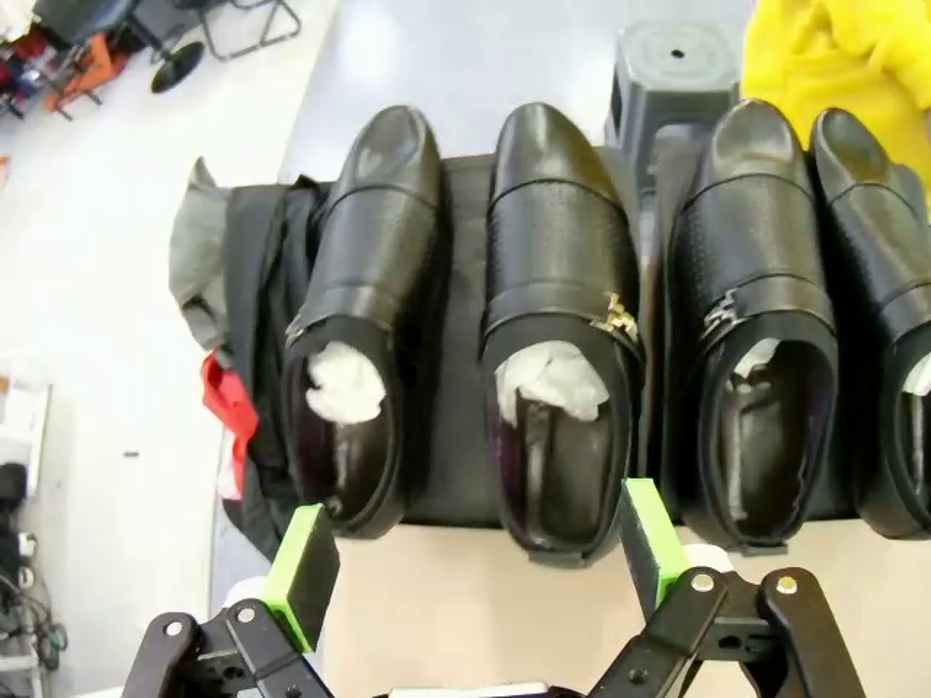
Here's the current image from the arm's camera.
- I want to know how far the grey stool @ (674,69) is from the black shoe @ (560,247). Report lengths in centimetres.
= 106.1
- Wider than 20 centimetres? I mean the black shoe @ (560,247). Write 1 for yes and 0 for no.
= 0
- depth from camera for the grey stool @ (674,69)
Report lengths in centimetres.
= 101.5
